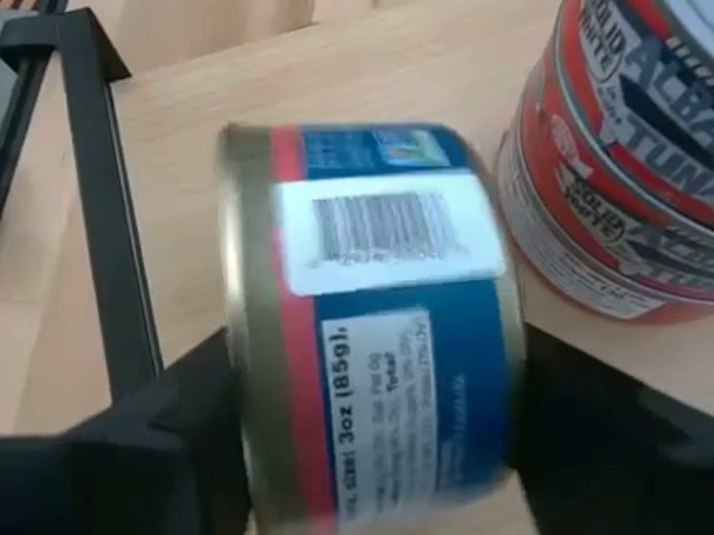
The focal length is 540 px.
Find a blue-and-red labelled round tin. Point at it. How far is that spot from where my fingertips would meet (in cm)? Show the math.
Where the fingertips would meet: pixel (390, 328), depth ≈ 10.9 cm
Blue-and-red labelled round tin: pixel (369, 309), depth ≈ 7.5 cm
Ahead = object depth - fingertip depth = 7.5 - 10.9 = -3.4 cm
Right of the fingertips ≈ -0.6 cm
Down from the fingertips ≈ -0.8 cm
Straight-line distance = √(ahead² + right² + down²) = √((-3.4)² + (-0.6)² + (-0.8)²) = 3.5 cm
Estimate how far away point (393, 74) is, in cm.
18.1
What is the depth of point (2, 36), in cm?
38.1
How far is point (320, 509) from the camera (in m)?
0.078
